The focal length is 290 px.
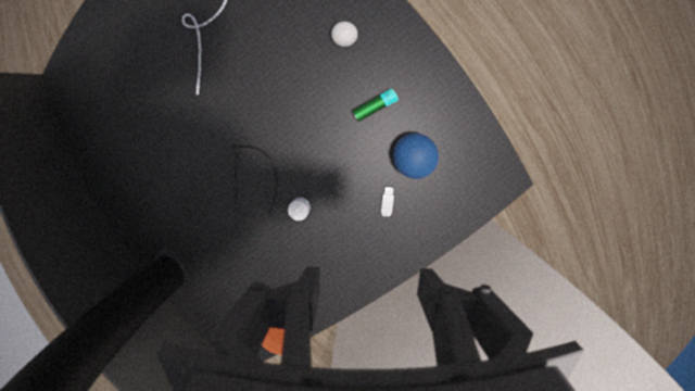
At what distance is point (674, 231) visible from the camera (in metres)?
1.22

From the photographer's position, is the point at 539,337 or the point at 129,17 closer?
the point at 129,17

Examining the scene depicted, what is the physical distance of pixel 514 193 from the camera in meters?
0.46

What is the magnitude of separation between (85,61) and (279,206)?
613 mm

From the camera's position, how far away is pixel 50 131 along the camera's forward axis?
44.1 cm

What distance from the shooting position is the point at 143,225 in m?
0.51

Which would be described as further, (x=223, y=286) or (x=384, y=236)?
(x=223, y=286)

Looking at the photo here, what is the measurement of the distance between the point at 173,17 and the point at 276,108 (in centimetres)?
29.9

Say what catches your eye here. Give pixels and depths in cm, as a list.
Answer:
- battery (375,104): 42.1 cm
- USB stick (387,201): 46.6 cm
- cap (299,209): 46.2 cm
- ball (416,155): 38.9 cm

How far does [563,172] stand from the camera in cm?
120.3

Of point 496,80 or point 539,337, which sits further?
point 496,80

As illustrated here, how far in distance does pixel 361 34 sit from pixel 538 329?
71.6 cm

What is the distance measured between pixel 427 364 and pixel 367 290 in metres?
0.38

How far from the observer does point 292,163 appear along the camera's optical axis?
0.47m

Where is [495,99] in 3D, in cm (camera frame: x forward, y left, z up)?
(115.4, -67.4, 43.7)

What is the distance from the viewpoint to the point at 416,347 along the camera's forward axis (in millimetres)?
771

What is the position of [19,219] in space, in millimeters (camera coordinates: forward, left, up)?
(292, 623, -46)

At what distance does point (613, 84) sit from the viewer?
3.497ft
